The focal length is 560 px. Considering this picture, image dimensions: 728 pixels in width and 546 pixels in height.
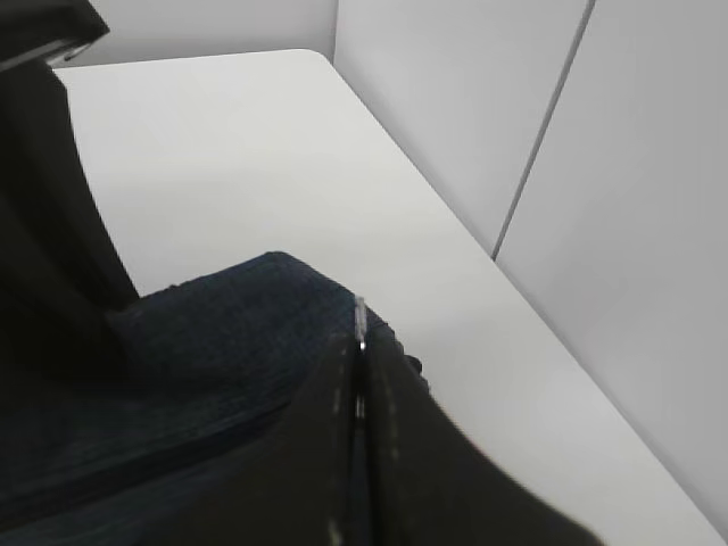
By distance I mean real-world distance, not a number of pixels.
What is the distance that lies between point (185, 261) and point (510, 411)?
0.256 metres

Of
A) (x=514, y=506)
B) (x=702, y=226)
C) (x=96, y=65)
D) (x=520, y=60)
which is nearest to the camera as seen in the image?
(x=514, y=506)

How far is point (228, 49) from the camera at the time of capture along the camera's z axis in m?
0.703

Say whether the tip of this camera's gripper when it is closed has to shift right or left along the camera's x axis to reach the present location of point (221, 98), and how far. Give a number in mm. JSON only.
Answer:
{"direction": "left", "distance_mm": 157}

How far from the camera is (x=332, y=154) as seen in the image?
1.808 feet

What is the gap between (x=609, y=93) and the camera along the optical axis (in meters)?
0.330

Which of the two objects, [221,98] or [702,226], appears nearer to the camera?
[702,226]

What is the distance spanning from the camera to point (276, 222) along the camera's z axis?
467mm

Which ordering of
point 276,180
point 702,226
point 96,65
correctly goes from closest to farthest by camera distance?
point 702,226
point 276,180
point 96,65

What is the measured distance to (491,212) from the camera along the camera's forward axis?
46.1cm

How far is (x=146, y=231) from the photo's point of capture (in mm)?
443

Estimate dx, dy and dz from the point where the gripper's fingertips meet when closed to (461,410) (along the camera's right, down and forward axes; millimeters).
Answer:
(61, 74, 232)

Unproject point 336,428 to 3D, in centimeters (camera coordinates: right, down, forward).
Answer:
(-0.4, 2.6, 8.1)

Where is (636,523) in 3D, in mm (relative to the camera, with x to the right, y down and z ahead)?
(149, 150, 311)

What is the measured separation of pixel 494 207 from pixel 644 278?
14.7 centimetres

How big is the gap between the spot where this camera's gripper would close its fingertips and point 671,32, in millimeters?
266

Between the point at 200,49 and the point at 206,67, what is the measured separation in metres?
0.050

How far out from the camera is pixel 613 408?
36.7 cm

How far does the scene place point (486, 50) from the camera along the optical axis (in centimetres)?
42.9

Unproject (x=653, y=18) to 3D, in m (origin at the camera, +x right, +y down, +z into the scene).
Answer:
(0.150, -0.122, 0.294)

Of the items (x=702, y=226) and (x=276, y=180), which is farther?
(x=276, y=180)

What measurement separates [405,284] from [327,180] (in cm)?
14.5

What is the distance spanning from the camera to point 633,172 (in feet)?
1.065

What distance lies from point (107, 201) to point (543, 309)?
1.185ft

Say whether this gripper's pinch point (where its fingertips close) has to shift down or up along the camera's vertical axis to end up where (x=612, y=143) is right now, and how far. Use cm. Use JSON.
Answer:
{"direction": "up", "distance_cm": 9.0}

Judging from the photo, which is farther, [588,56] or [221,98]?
[221,98]

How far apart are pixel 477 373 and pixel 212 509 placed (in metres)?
0.330
